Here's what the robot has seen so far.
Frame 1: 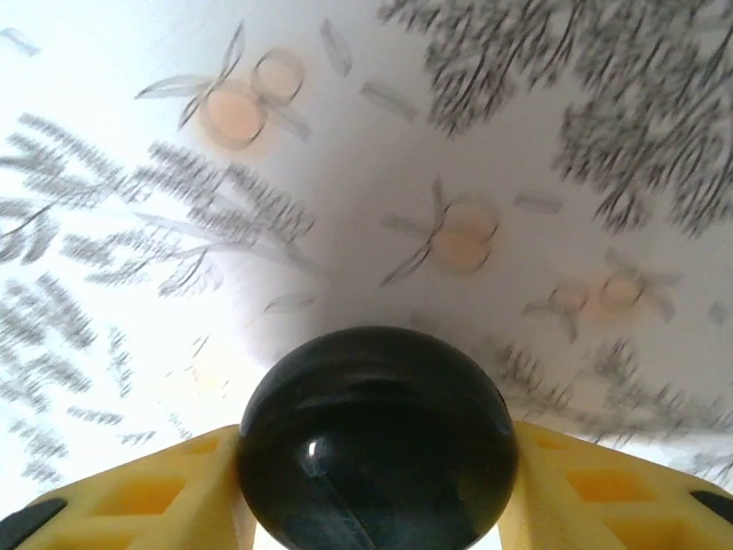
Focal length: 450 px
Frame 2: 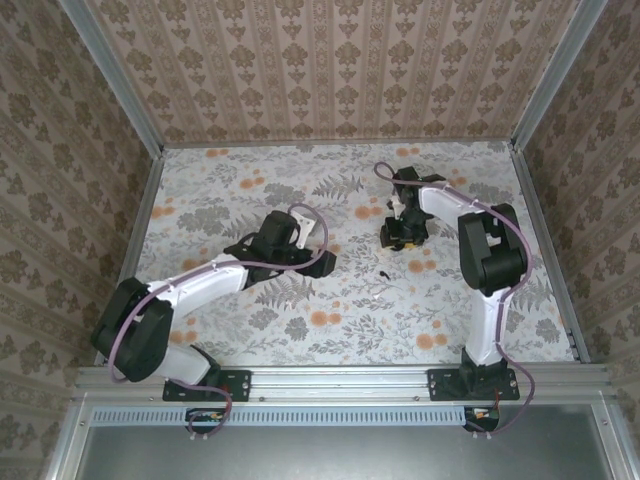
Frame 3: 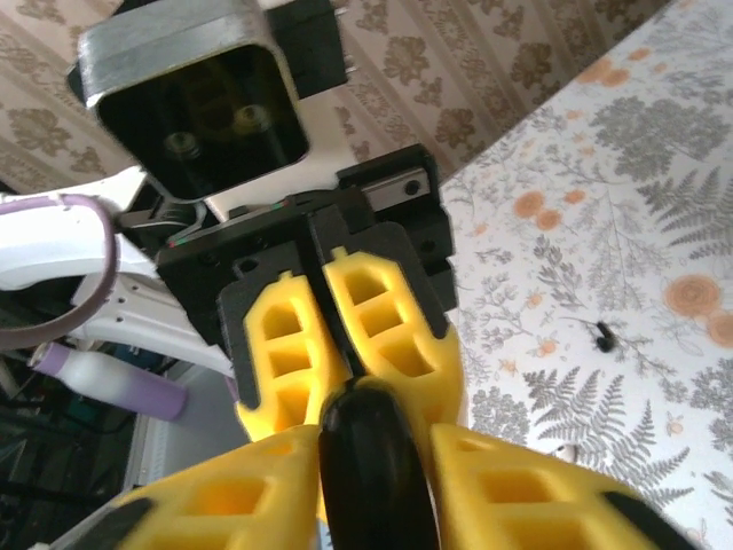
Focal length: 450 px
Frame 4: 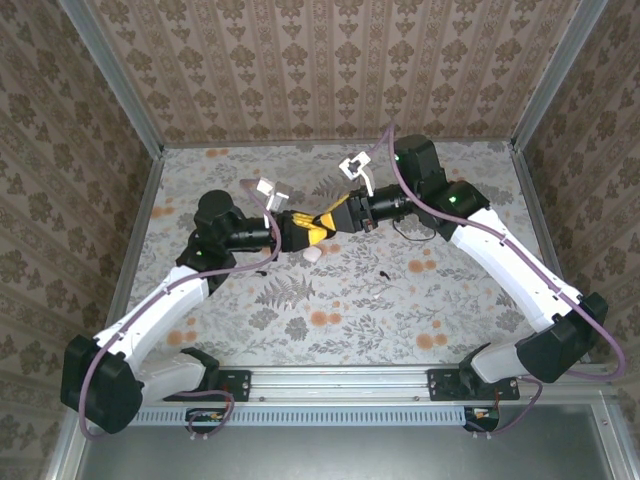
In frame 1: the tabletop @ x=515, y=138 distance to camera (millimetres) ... 74
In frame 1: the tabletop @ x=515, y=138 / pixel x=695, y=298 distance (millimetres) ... 44
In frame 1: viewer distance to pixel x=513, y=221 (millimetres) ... 80
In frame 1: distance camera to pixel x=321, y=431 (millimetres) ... 70
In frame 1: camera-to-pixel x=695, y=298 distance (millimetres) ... 79
